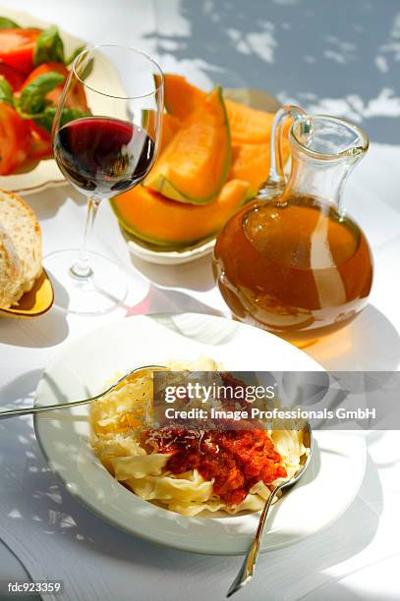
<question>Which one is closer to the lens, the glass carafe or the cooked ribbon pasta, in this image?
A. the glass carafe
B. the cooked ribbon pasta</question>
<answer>B. the cooked ribbon pasta</answer>
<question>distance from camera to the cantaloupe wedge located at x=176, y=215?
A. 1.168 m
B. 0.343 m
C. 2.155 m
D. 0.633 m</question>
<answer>A. 1.168 m</answer>
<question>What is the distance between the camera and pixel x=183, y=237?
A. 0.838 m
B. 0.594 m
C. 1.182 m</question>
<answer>C. 1.182 m</answer>
